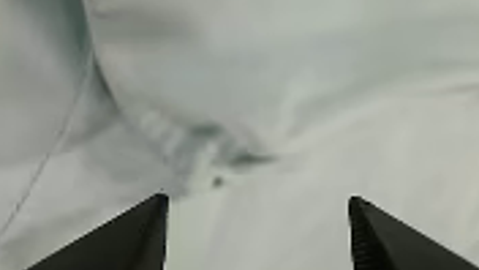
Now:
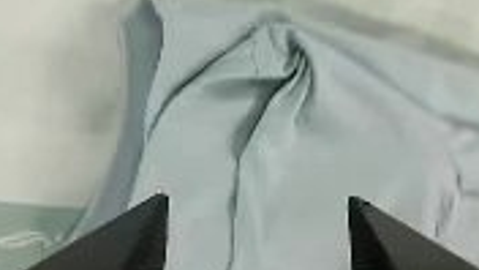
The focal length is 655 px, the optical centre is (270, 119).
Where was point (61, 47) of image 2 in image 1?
out of view
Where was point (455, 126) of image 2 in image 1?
out of view
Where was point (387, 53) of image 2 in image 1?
out of view
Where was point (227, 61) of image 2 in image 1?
out of view
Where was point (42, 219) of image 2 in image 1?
out of view
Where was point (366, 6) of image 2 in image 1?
out of view
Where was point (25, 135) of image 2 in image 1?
out of view
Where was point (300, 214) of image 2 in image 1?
[421, 9]
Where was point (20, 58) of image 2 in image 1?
out of view
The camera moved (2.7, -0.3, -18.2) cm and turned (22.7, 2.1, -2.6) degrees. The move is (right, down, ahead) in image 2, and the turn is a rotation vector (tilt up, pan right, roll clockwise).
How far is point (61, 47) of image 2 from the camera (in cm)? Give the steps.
In image 1: out of view, so can't triangulate
Depth by eye ≈ 31.3 cm
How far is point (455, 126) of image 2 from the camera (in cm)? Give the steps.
In image 1: out of view, so can't triangulate
Depth by eye ≈ 47.2 cm
